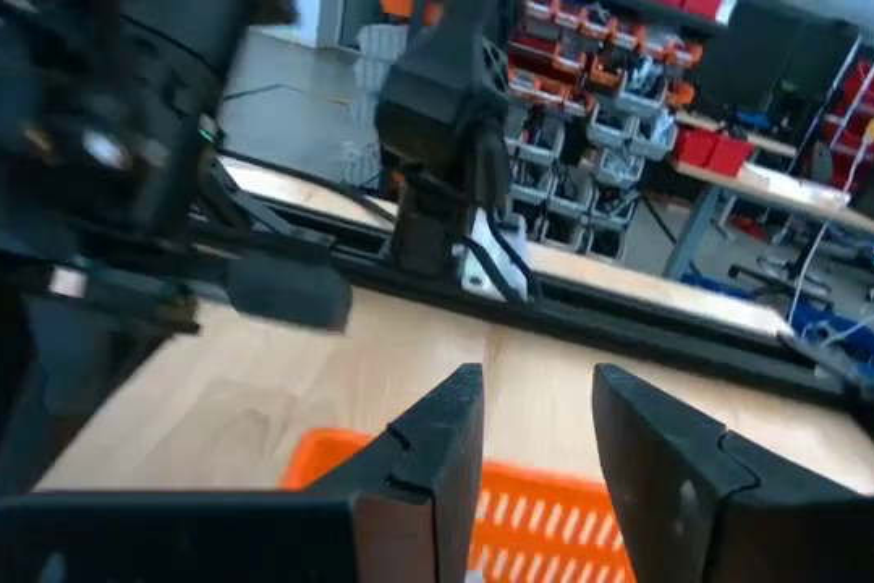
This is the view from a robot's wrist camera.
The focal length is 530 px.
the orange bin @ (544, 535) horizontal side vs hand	Right
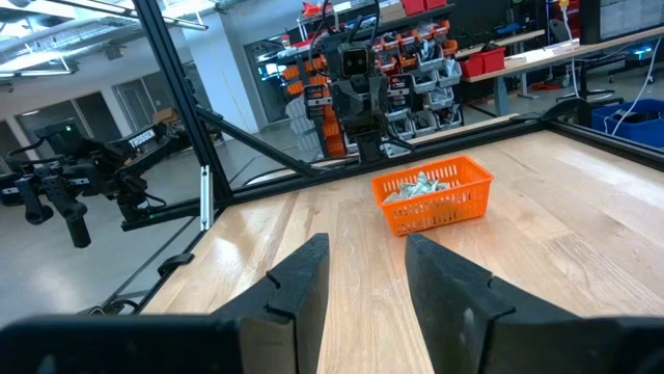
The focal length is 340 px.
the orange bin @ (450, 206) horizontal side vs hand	Right
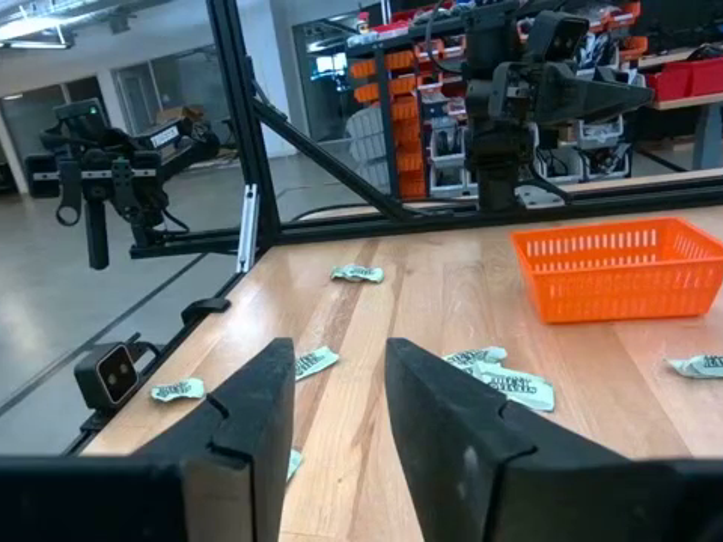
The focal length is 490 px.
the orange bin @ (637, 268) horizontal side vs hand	Right
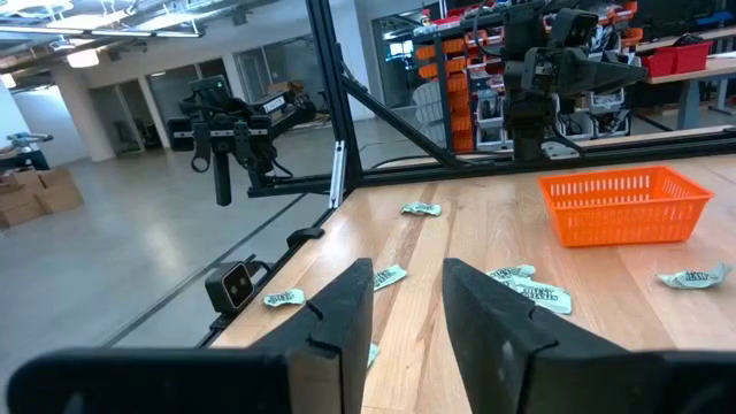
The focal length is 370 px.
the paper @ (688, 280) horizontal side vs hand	Right
